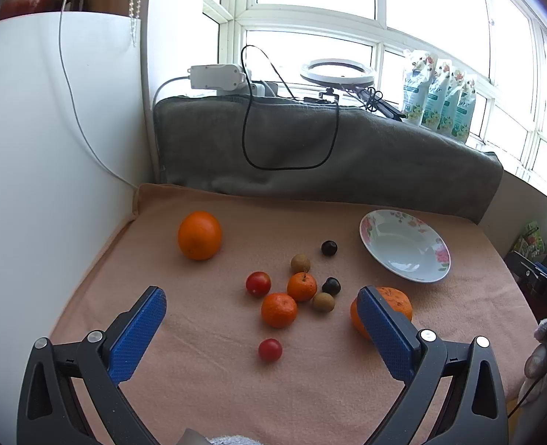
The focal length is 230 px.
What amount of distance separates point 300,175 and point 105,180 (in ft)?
1.09

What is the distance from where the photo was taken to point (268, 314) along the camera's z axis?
0.23 m

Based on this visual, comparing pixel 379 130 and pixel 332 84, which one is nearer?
pixel 379 130

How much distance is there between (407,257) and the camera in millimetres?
337

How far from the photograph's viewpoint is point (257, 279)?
0.27m

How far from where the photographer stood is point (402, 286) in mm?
289

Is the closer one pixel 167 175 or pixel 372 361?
pixel 372 361

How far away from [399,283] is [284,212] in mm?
238

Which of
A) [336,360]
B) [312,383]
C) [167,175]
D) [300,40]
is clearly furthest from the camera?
[300,40]

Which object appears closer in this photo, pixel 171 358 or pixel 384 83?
pixel 171 358

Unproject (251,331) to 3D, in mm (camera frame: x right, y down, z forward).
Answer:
(-23, 121, 230)

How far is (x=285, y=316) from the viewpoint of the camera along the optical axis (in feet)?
0.75

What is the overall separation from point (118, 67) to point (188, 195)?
0.28m

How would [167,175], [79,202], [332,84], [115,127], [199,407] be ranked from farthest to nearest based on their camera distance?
[332,84] > [167,175] > [115,127] > [79,202] > [199,407]

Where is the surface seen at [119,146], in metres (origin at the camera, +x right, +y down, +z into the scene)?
(-0.260, -0.129, 0.304)

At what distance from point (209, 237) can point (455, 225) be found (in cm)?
54.7

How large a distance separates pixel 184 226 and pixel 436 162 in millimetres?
482

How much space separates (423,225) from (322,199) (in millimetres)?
211

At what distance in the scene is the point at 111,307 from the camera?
221 mm

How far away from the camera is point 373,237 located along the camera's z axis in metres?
0.36

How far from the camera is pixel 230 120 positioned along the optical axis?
1.181 feet

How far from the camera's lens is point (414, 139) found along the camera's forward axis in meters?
0.34

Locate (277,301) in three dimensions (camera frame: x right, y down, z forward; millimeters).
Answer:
(5, 85, 235)
